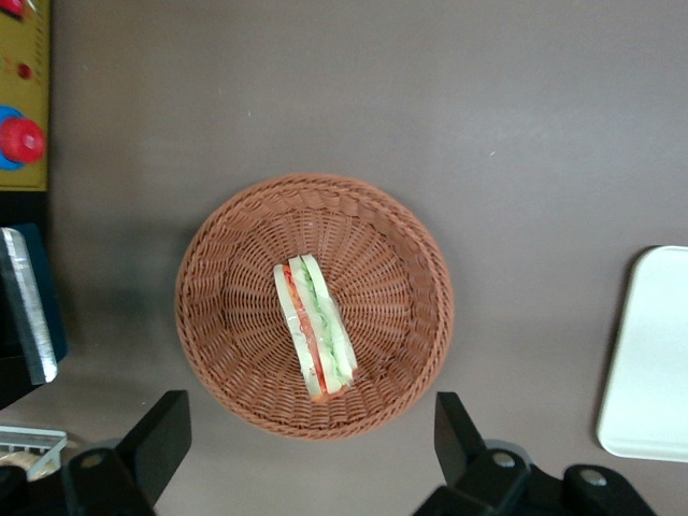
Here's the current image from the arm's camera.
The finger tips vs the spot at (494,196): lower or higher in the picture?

Lower.

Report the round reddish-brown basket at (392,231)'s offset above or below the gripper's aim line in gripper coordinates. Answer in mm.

Up: 39 mm.

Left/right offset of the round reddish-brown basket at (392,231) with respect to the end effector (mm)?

Right: 62 mm.

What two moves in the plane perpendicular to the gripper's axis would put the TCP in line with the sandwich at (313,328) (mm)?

Left: 19 mm and down: 50 mm.

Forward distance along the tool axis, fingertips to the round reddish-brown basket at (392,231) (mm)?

About 286 mm.

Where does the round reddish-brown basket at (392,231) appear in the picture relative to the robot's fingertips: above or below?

Above.

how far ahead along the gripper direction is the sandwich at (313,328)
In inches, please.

About 9.3 in.

